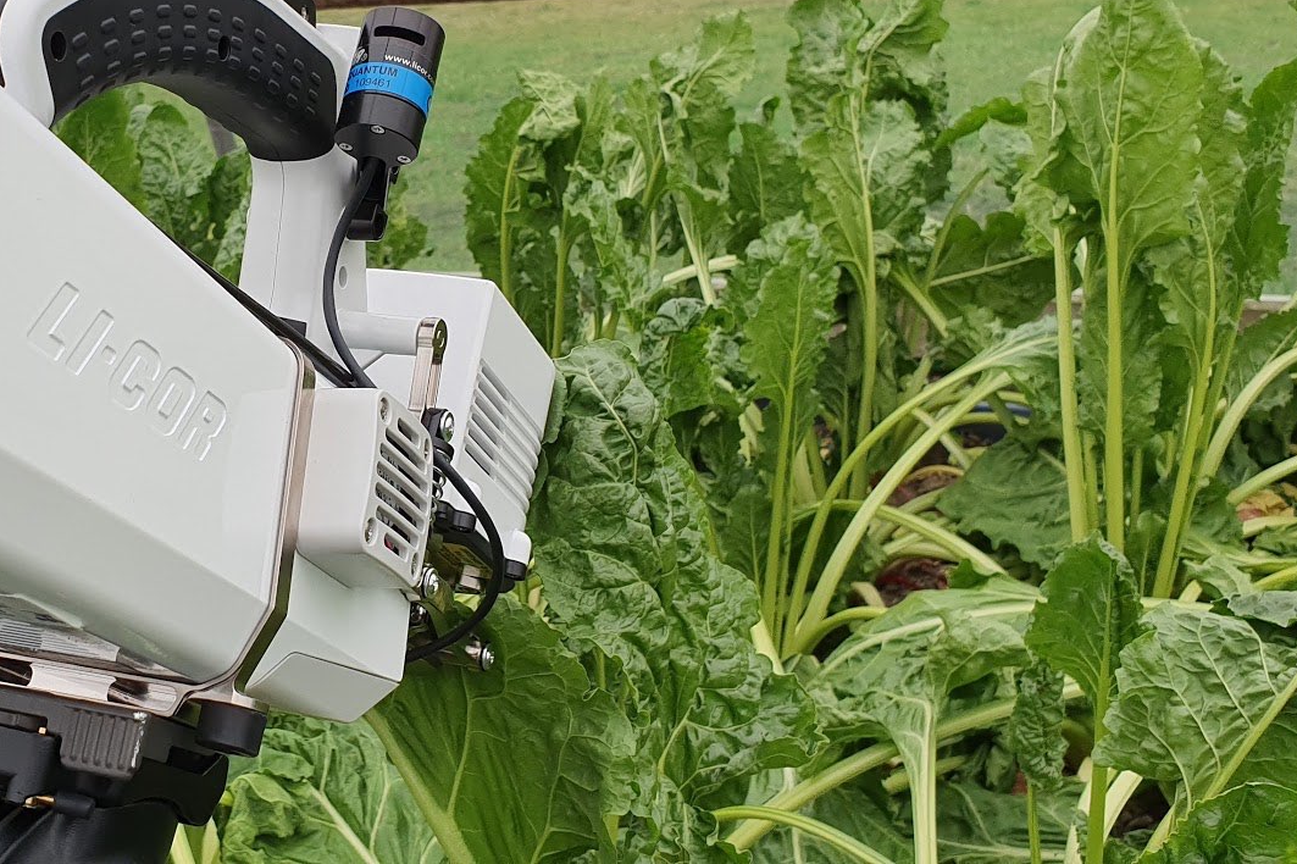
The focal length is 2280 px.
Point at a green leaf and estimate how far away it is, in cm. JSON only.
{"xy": [658, 603], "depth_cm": 74.0}
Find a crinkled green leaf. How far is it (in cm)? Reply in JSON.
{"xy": [781, 354], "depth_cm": 96.2}
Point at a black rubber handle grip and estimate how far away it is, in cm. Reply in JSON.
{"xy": [166, 36], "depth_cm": 57.4}
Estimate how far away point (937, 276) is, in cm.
114.3
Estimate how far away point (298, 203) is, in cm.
64.7
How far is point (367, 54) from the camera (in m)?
0.640
